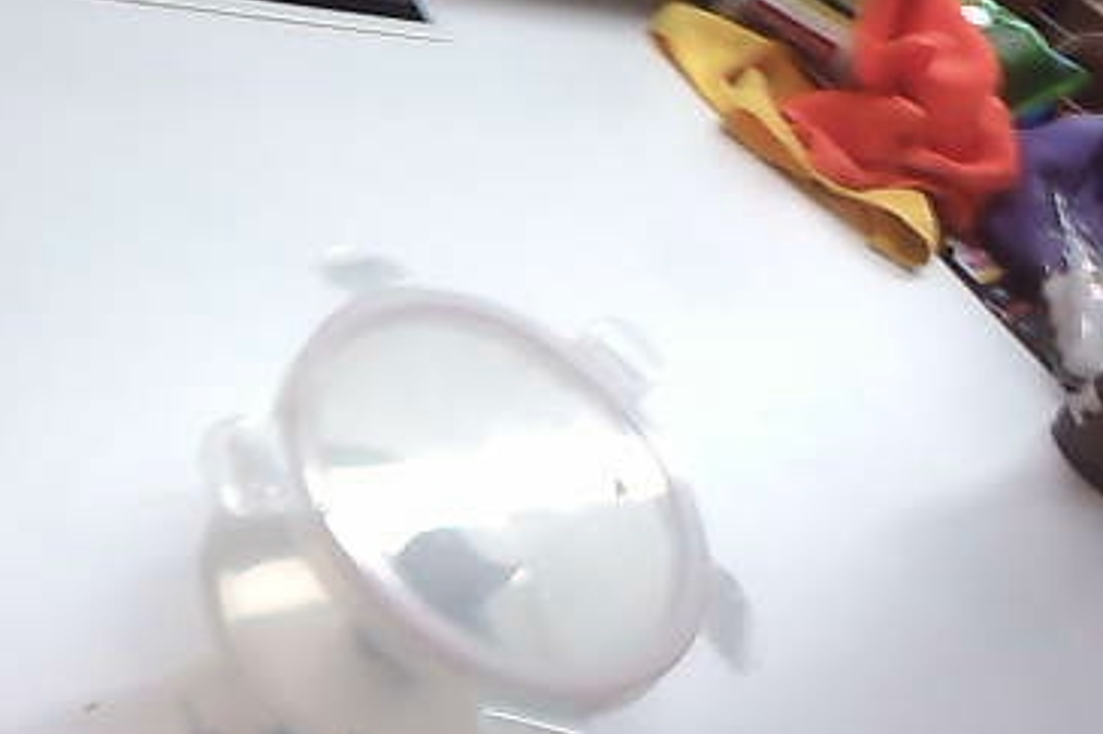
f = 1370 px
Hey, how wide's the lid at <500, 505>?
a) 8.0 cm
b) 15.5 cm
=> b)
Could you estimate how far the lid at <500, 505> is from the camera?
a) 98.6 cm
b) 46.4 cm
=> b)
